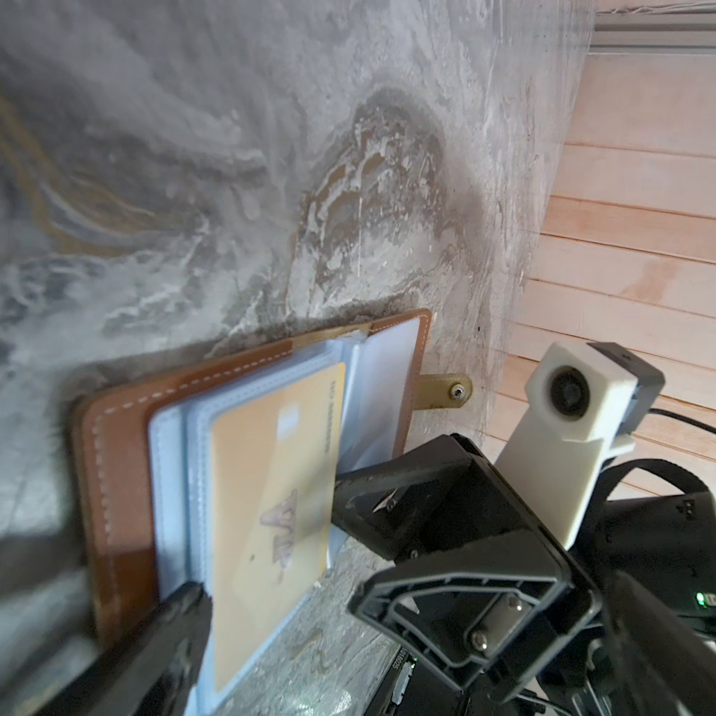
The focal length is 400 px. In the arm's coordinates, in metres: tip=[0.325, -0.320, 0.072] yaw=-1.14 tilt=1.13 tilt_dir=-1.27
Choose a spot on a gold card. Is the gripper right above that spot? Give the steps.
Gold card: pixel (273, 438)
Going straight down, the gripper lands at: (248, 526)
Offset right in the picture ≈ 0.014 m
Offset up in the picture ≈ 0.019 m
Picture right, in the arm's axes = (cos(yaw), sin(yaw)) = (cos(-1.14), sin(-1.14)) = (0.418, -0.909)
Picture up, in the arm's axes = (-sin(yaw), cos(yaw)) = (0.909, 0.418)
Move = offset right × picture right + offset up × picture up = 0.014 × (0.418, -0.909) + 0.019 × (0.909, 0.418) = (0.023, -0.005) m
Goal = tip + move = (0.325, -0.320) + (0.023, -0.005) = (0.348, -0.325) m
Distance to move = √(0.023² + (-0.005)²) = 0.024 m
Lined up (within 0.02 m)? 0.024 ≥ 0.02, so no
